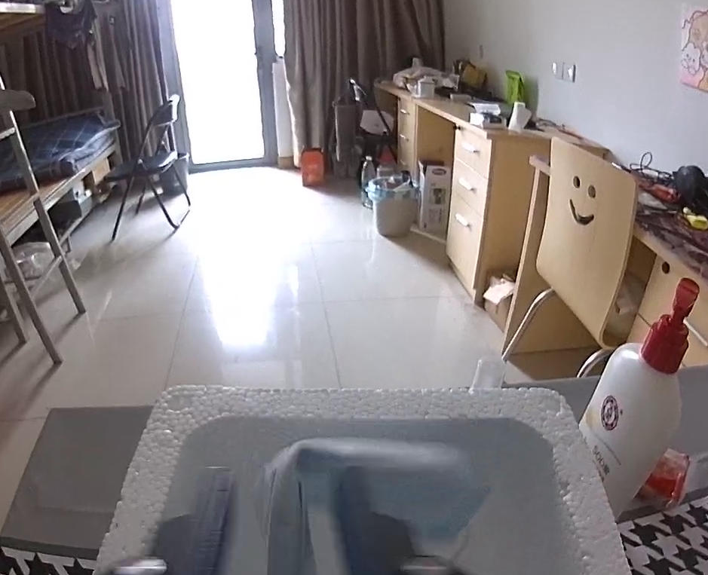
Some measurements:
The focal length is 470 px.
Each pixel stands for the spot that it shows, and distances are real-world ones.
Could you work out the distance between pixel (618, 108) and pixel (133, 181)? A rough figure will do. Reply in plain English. roughly 2.9 meters
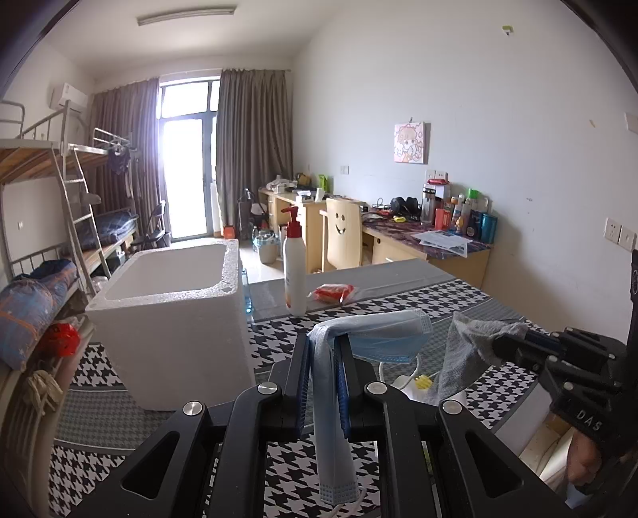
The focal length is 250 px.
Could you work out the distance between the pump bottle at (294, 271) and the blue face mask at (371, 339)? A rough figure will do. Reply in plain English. roughly 0.3 meters
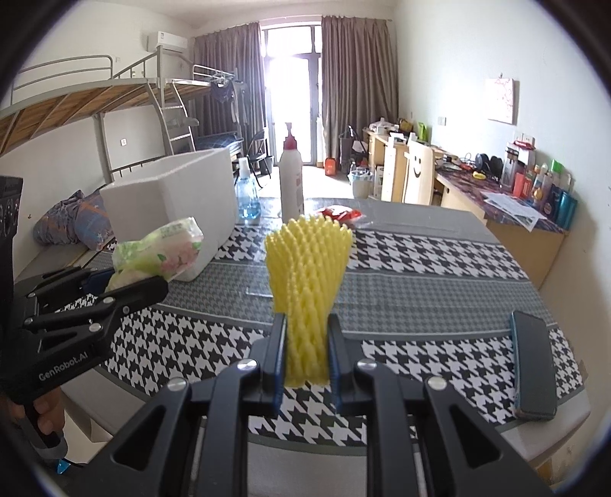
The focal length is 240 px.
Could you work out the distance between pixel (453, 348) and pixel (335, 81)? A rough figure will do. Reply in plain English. roughly 3.8 meters
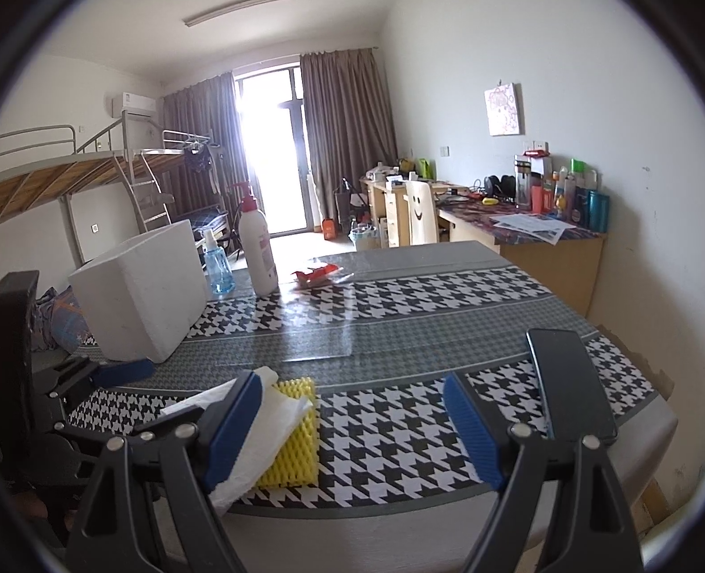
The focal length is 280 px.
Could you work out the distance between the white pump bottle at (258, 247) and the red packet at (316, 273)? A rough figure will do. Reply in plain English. roughly 0.1 meters
